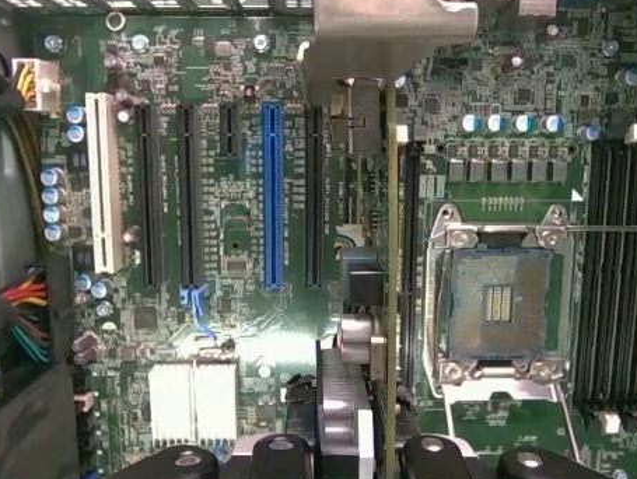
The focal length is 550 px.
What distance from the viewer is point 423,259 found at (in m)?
0.281

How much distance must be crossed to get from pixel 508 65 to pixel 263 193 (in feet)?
0.435

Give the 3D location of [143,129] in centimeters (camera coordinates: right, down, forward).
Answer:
(-8.3, -5.2, 26.2)

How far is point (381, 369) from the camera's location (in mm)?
125

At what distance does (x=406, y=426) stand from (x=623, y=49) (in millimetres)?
237

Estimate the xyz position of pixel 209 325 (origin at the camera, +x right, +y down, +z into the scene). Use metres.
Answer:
(-0.056, 0.044, 0.285)

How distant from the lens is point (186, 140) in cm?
26.8

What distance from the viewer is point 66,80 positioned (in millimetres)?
265

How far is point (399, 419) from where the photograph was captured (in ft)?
0.416

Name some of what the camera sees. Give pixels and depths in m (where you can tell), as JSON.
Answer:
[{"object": "open CPU socket", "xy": [499, 294], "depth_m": 0.284}, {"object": "motherboard", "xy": [223, 352], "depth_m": 0.286}, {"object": "gpu", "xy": [394, 241]}]

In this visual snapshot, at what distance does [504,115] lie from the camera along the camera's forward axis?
271mm

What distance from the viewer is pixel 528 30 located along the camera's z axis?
0.868 ft

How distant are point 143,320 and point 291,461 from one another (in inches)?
7.95

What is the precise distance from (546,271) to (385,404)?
0.629 feet

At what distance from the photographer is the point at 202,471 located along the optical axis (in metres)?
0.095

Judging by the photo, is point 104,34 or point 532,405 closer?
point 104,34

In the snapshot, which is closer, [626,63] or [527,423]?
[626,63]

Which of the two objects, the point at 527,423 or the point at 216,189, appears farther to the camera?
the point at 527,423
